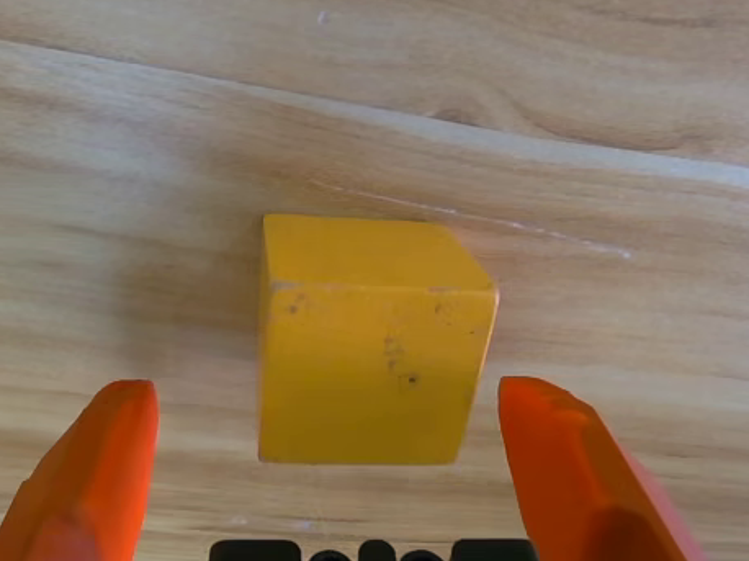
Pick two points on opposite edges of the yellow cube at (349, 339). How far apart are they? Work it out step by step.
Real span ≈ 4.0 cm
Endpoints: (260, 338), (489, 341)
Apparent span = √((489 − 260)² + (341 − 338)²) = 229 px
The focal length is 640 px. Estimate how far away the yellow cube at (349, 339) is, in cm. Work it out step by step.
Depth = focal length × real span ÷ apparent span = 640 × 4.0 ÷ 229 = 11.2 cm
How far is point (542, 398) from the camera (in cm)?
13.0
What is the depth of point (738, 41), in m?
0.128
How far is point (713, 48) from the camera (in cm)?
12.8
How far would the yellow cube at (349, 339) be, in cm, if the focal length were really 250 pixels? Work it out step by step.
Depth = focal length × real span ÷ apparent span = 250 × 4.0 ÷ 229 = 4.4 cm
